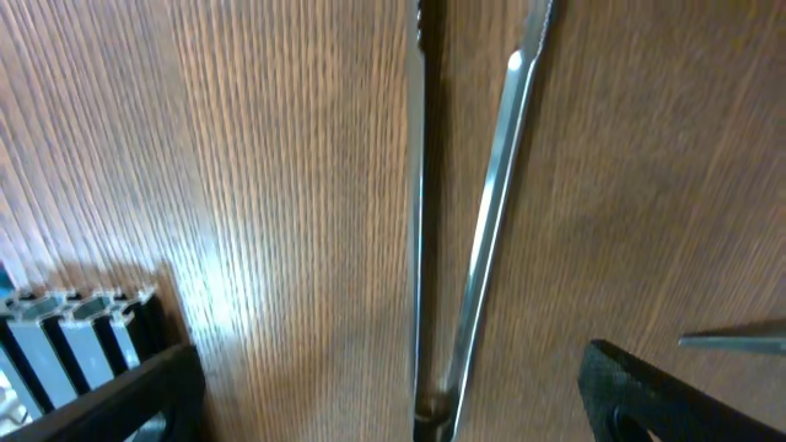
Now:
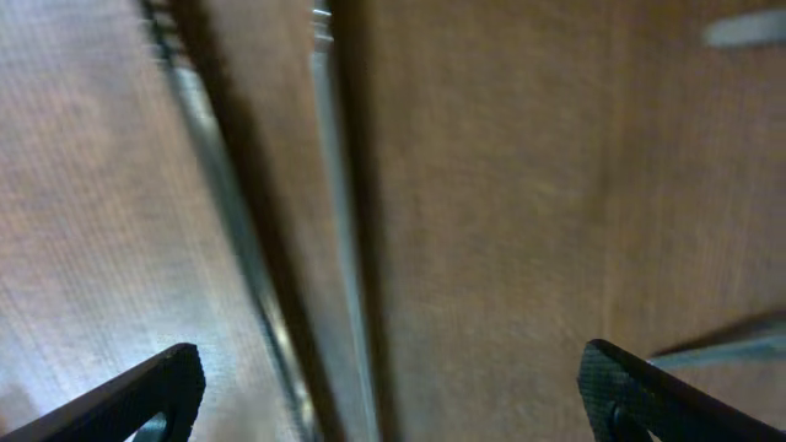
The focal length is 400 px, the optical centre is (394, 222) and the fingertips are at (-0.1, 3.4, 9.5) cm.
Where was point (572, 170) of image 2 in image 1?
[672, 181]
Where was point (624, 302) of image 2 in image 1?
[676, 290]
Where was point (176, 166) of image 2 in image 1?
[378, 119]
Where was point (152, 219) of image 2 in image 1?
[347, 156]
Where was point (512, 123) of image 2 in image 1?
[640, 138]
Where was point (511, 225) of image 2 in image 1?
[611, 213]
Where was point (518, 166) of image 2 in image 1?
[633, 170]
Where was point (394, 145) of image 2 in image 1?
[546, 136]
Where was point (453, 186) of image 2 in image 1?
[580, 175]
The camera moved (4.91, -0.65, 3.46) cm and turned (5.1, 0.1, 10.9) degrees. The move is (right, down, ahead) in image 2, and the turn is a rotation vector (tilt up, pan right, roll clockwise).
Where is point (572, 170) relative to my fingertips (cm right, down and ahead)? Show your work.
In image 1: (672, 181)
Lens distortion: small
With the camera's turn undone = (672, 181) rotated by (-5.1, -0.1, -10.9) degrees = (659, 166)
Disparity in x = 659 - 572 = 87 px
Pixels from centre = 659 - 394 = 265 px
Depth = (focal length × move right - pixels from centre × move ahead) / disparity = (400 × 4.91 - 265 × 3.46) / 87 = (1964 - 916.9) / 87 = 1047.1 / 87 = 12.0 cm
Right of the camera = (x - centre x) × depth / focal length = (572 - 394) × 12.0 / 400 = 5.3 cm
Down from the camera = (y - centre y) × depth / focal length = (170 - 222) × 12.0 / 400 = -1.6 cm
From the fingertips = (right, down, depth) - fingertips = (5.3, -1.6, 12.0) - (-0.1, 3.4, 9.5) = (5.4, -5.0, 2.5) cm
Would closing now pinch that exact spot? no
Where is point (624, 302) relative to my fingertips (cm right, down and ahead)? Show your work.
In image 1: (676, 290)
Lens distortion: small
With the camera's turn undone = (676, 290) rotated by (-5.1, -0.1, -10.9) degrees = (690, 271)
Disparity in x = 690 - 624 = 66 px
Pixels from centre = 690 - 394 = 296 px
Depth = (focal length × move right - pixels from centre × move ahead) / disparity = (400 × 4.91 - 296 × 3.46) / 66 = (1964 - 1024.16) / 66 = 939.84 / 66 = 14.2 cm
Right of the camera = (x - centre x) × depth / focal length = (624 - 394) × 14.2 / 400 = 8.2 cm
Down from the camera = (y - centre y) × depth / focal length = (302 - 222) × 14.2 / 400 = 2.8 cm
From the fingertips = (right, down, depth) - fingertips = (8.2, 2.8, 14.2) - (-0.1, 3.4, 9.5) = (8.3, -0.6, 4.7) cm
Would closing now pinch that exact spot? no
